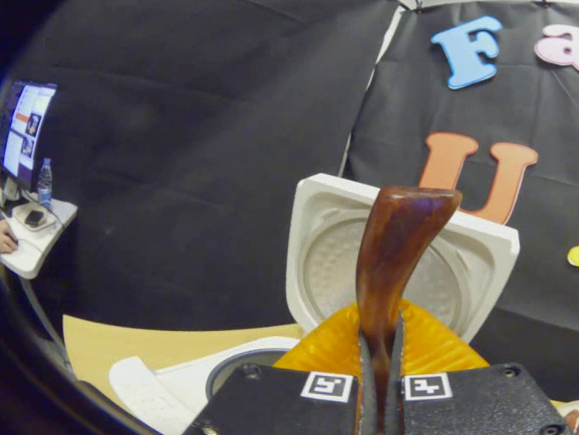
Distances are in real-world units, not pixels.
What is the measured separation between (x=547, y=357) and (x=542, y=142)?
0.628 m

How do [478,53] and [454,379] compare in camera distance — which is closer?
[454,379]

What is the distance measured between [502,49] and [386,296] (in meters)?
0.950

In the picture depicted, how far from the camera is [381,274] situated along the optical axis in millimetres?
93

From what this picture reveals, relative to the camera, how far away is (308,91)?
83.1 centimetres

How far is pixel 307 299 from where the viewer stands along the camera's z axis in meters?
0.354

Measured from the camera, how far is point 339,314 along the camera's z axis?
0.416ft

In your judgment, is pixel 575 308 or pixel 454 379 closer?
pixel 454 379

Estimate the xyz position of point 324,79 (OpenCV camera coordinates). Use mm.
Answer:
(90, -551, 835)

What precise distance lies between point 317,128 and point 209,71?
471mm

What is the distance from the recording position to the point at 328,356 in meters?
0.091

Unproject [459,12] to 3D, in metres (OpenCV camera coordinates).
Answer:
(0.569, -0.924, 0.585)

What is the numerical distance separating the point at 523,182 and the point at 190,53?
44.33 inches

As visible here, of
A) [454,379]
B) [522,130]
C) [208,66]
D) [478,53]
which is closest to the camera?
[454,379]

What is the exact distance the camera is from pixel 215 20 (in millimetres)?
705

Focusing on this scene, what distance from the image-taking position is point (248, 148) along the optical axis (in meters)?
0.901

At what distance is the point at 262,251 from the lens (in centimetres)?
100.0

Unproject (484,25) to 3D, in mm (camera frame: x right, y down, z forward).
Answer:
(608, -785, 511)

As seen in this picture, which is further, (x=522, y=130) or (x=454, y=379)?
(x=522, y=130)

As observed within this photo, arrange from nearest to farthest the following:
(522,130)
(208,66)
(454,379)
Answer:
(454,379), (522,130), (208,66)

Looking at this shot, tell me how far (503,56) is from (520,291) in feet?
2.612

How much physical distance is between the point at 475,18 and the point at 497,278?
1.076 metres

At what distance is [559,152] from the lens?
1.220 feet
